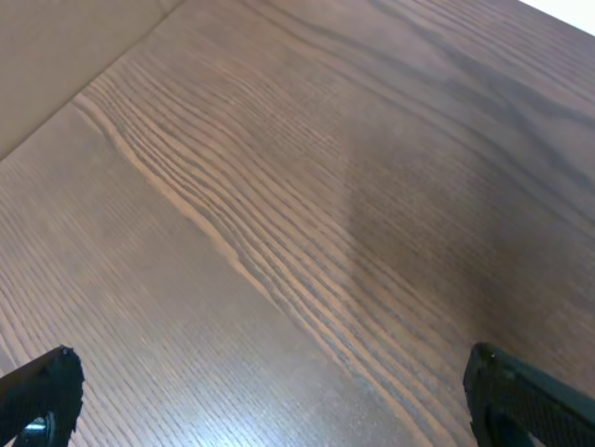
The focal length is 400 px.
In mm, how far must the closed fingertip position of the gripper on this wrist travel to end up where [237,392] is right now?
215

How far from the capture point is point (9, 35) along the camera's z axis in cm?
32.6

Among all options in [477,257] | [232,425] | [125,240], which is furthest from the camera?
[125,240]

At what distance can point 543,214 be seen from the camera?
31.4cm

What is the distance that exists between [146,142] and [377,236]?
0.226 meters

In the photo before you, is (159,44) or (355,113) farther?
(159,44)

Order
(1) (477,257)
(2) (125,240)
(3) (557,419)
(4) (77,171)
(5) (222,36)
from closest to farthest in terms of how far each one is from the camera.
1. (3) (557,419)
2. (1) (477,257)
3. (2) (125,240)
4. (4) (77,171)
5. (5) (222,36)

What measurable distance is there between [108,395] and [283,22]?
1.219 ft

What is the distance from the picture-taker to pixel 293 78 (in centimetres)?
37.7

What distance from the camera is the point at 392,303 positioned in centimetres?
30.0

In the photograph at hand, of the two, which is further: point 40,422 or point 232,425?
point 232,425

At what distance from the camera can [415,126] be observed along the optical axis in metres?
0.349

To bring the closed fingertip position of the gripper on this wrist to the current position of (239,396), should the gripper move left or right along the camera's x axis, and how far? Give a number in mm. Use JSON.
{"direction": "left", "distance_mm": 33}

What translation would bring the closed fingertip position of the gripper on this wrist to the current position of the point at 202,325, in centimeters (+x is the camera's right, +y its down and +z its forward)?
(-6.5, 4.5, 21.1)

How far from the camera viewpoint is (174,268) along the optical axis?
324 millimetres

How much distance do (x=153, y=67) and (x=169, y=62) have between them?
0.018 m

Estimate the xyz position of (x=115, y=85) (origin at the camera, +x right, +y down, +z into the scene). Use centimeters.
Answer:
(-18.6, -14.1, 39.6)

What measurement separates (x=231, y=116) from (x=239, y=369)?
0.725 ft

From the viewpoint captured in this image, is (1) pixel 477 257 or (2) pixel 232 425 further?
(1) pixel 477 257

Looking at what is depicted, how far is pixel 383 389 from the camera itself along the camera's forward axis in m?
0.281

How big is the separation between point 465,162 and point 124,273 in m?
0.293

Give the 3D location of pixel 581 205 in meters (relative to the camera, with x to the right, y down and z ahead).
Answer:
(0.210, -0.013, 0.314)

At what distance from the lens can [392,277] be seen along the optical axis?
307 mm

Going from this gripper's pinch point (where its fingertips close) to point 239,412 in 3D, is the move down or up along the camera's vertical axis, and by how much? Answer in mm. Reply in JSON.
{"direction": "down", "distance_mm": 101}

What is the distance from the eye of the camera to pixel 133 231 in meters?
0.338

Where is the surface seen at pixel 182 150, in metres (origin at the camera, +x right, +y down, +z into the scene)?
(-0.106, -0.066, 0.362)

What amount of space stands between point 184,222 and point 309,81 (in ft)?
0.568
